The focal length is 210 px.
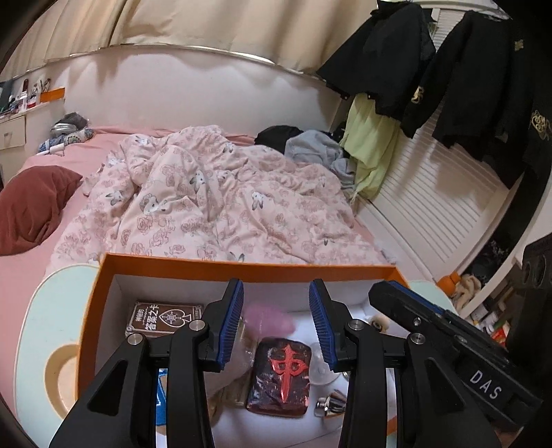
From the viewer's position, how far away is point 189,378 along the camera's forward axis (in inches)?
1.89

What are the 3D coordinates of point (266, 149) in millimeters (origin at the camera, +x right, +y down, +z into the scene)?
(-40, -435, 1068)

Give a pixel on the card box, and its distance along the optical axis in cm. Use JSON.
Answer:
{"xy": [162, 318], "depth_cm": 11.7}

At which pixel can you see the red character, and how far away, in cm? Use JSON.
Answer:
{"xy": [283, 370], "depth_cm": 11.6}

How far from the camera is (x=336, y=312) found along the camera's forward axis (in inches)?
3.31

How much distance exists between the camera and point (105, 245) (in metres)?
0.392

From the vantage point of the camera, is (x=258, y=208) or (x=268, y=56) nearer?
(x=258, y=208)

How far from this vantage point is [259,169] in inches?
38.93

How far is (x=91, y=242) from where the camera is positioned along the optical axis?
36.2 centimetres

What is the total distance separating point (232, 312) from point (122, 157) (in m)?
0.810

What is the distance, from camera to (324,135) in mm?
1117

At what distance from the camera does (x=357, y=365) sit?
0.180ft

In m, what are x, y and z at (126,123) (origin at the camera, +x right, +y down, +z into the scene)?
(-0.914, -0.663, 0.946)

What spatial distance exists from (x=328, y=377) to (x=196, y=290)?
0.418 feet

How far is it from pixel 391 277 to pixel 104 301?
0.780 feet

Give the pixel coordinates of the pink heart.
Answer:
(267, 318)

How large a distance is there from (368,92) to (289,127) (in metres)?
0.574

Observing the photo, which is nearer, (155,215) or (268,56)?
(155,215)

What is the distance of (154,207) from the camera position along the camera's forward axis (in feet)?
1.295

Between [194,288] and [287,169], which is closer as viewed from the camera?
[194,288]

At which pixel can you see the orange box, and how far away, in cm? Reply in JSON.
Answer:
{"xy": [241, 267], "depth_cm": 13.5}
